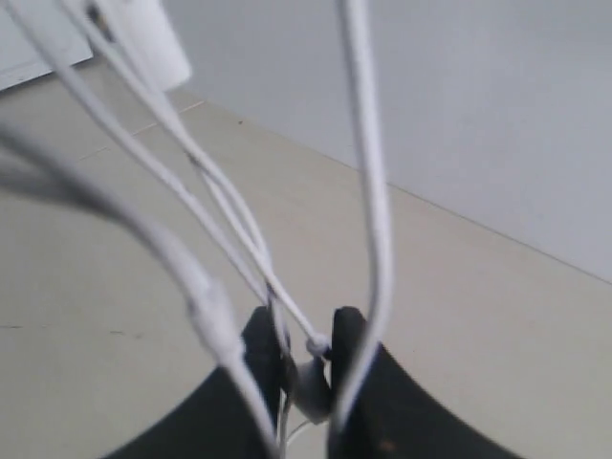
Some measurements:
- Between the surface at (232, 384) and the surface at (145, 305), which is at greater depth?
- the surface at (145, 305)
- How far does the surface at (346, 214) lie from the point of view of this shot?
- about 57.0 cm
- Which is farther from the spot the photo was taken from, the surface at (127, 117) or the surface at (276, 316)?
- the surface at (127, 117)
